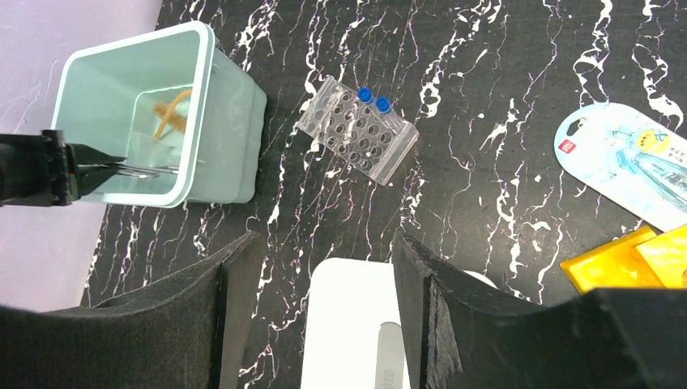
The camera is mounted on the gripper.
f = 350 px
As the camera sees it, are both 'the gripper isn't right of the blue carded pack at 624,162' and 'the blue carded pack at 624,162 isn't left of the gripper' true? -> yes
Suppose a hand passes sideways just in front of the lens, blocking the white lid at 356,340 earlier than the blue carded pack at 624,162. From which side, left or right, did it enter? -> left
